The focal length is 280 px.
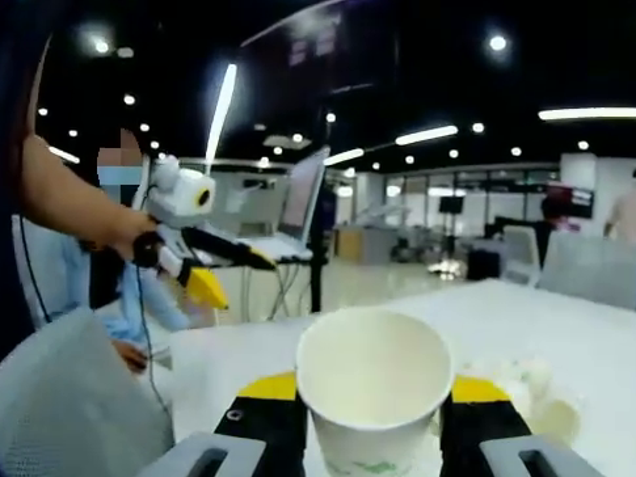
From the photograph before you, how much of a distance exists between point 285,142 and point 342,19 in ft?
18.080

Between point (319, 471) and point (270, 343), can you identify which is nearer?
point (319, 471)

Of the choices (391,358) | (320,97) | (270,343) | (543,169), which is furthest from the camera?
(543,169)

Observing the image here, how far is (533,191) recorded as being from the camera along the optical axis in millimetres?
4304

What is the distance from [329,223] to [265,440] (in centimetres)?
598.7

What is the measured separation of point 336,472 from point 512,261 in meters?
2.449

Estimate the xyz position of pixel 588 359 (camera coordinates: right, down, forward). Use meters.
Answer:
(0.509, 0.236, 0.304)

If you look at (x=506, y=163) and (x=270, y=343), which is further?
(x=506, y=163)

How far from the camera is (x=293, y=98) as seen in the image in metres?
0.676

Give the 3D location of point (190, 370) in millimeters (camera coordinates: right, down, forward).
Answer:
(-214, 203, 379)

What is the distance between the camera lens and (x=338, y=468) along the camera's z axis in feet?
0.311

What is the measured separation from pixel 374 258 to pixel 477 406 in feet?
18.175

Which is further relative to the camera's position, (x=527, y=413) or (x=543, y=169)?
(x=543, y=169)

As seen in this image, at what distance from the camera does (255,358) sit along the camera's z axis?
0.437m

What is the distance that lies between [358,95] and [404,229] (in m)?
5.434

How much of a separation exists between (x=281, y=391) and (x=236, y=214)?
21.774 ft

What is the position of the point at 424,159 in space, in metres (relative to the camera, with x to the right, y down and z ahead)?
(2.227, -1.745, 5.515)

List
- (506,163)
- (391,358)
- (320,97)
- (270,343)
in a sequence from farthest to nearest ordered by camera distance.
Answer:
(506,163) > (320,97) > (270,343) > (391,358)

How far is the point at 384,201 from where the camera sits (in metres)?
5.940

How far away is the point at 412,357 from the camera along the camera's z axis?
0.318ft

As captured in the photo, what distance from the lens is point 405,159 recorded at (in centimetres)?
569.7

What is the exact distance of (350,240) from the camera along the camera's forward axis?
563.6 centimetres

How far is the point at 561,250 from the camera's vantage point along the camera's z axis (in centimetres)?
81.1
